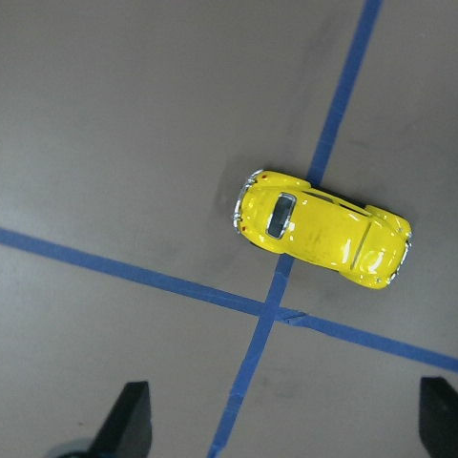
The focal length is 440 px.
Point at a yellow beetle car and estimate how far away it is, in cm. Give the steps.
Location: (283, 215)
Edges: (239, 197), (403, 259)
Span in the image = √((403 - 239)² + (259 - 197)²) = 175 px
Actual span ≈ 10.4 cm
Distance = focal length × actual span / span in the image = 440 × 10.4 / 175 = 26.1 cm
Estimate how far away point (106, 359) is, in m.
0.28
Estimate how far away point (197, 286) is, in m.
0.28
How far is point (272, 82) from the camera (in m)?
0.26
